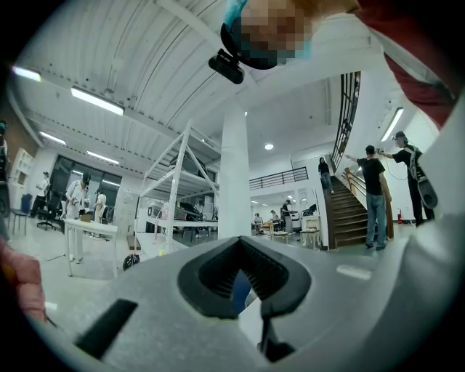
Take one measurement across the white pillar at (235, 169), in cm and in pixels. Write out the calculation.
Actual size ≈ 29.7 cm
Edge pixels: (220, 169), (248, 169)
Size in the image = 248 - 220 = 28 px
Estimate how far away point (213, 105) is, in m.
1.79
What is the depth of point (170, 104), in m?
1.67
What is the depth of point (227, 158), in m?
1.12
